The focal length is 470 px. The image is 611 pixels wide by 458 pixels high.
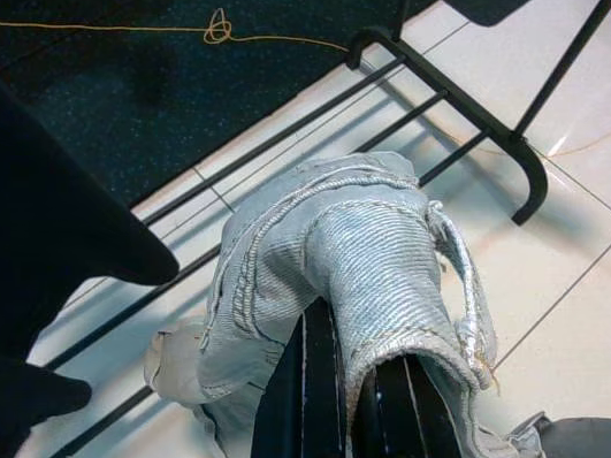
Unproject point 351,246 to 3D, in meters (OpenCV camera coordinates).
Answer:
(0.009, 0.004, 0.094)

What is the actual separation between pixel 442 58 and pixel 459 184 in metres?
0.323

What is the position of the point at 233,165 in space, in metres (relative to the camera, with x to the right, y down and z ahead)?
(-0.135, -0.118, 0.881)

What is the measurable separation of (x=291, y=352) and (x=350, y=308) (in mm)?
13

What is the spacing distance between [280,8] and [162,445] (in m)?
0.933

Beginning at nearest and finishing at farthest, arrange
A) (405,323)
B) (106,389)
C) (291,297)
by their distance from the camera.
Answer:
(405,323) < (291,297) < (106,389)

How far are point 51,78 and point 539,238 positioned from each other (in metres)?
1.019

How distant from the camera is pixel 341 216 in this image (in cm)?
10.7

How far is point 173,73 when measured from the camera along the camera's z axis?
1.001m

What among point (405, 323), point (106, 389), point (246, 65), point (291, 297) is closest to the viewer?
point (405, 323)

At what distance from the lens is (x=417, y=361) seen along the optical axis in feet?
0.242

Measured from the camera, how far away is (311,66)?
1.017 m

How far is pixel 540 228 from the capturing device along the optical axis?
33.60 inches

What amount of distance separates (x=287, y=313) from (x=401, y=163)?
6.1 centimetres

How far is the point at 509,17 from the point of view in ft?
3.597

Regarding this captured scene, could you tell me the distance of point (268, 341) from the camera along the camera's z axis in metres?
0.142

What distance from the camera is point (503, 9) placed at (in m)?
1.110

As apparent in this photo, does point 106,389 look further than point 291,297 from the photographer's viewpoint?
Yes

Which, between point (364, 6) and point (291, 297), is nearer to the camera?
point (291, 297)

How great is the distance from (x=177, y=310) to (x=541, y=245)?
2.126ft

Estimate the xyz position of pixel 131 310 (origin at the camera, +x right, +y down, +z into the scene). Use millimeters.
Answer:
(-252, 118, 679)

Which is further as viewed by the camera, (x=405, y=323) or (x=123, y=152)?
(x=123, y=152)

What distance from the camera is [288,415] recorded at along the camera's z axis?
0.223 feet
